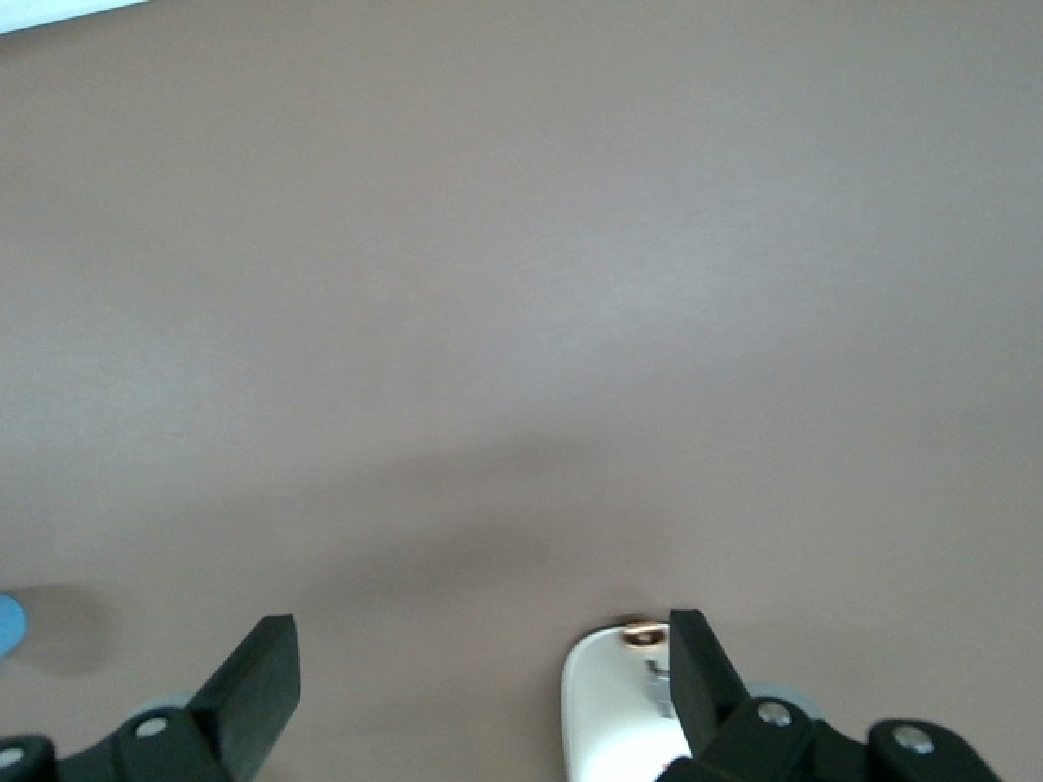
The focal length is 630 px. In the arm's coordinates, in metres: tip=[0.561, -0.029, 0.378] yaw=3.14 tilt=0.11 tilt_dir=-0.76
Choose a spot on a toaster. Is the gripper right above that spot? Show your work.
Toaster: pixel (616, 709)
Spot straight below the gripper: (544, 442)
Gap right in the picture ≈ 0.052 m
Gap up in the picture ≈ -0.170 m
Picture right, in the arm's axes = (cos(yaw), sin(yaw)) = (cos(3.14), sin(3.14)) = (-1.000, 0.002)
Picture up, in the arm's axes = (-sin(yaw), cos(yaw)) = (-0.002, -1.000)
Move = gap right * picture right + gap up * picture up = 0.052 * (-1.000, 0.002) + (-0.170) * (-0.002, -1.000) = (-0.052, 0.170) m
New position = tip + move = (0.561, -0.029) + (-0.052, 0.170) = (0.509, 0.141) m
Distance to move = sqrt((-0.052)^2 + 0.170^2) = 0.178 m
Lined up (within 0.02 m)? 0.178 >= 0.02, so no
